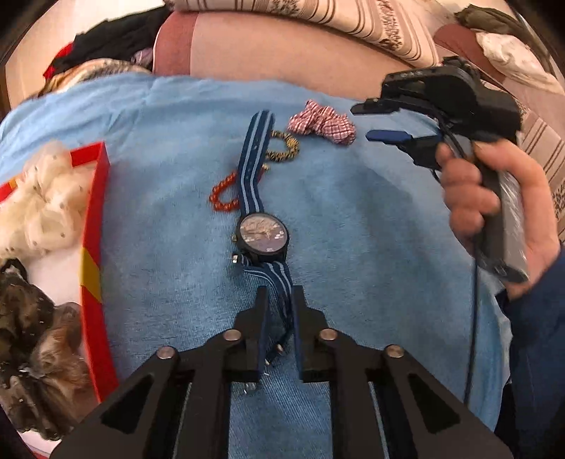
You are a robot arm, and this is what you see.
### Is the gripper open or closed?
The gripper at the bottom edge looks open.

### How far is the navy striped-strap wristwatch seen at [263, 237] from me, looking through this camera? Use a full sentence.
From where the picture was taken, the navy striped-strap wristwatch seen at [263, 237] is about 13.4 cm away.

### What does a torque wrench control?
It controls how tightly a bolt or nut is turned.

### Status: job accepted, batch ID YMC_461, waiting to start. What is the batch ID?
YMC_461

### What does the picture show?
A watch with a navy striped strap lies on a blue cloth near beaded bracelets, a scrunchie and a red-edged box of gauzy fabric, while a hand holds a black device at the right.

